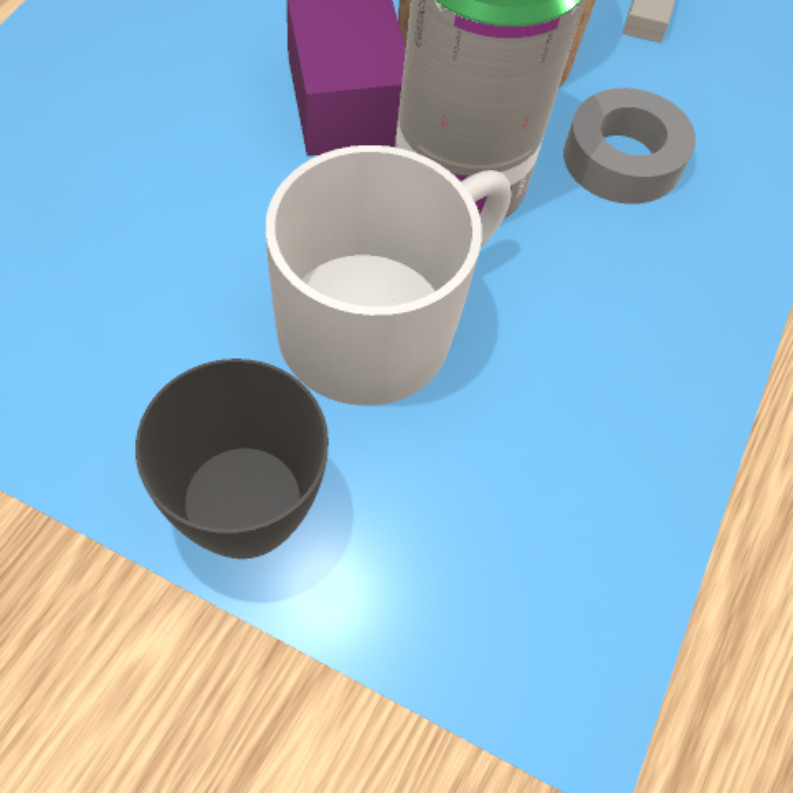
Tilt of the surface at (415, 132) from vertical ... 0°
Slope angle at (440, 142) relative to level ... 90°
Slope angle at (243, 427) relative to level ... 77°
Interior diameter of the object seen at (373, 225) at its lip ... 7 centimeters
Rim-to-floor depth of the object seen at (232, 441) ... 5 centimeters
